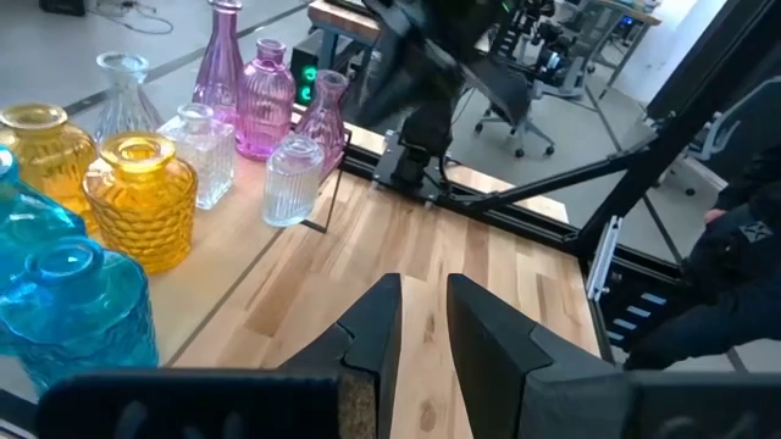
The range from the camera to the yellow vase at (x=139, y=181) is 26.6 cm.
In tool coordinates, the vertical delta from the gripper's pointing axis to the ribbed pink vase at (x=266, y=84) is 5.1 cm up.
The left/right displacement of the ribbed pink vase at (x=266, y=84) relative to the tool tip is 14.5 cm left.
The arm's lateral step to align the jaws with the yellow vase at (x=139, y=181) is 18.3 cm left.
For the fingertips to be even with the ribbed pink vase at (x=266, y=84), the arm must advance 34.4 cm.
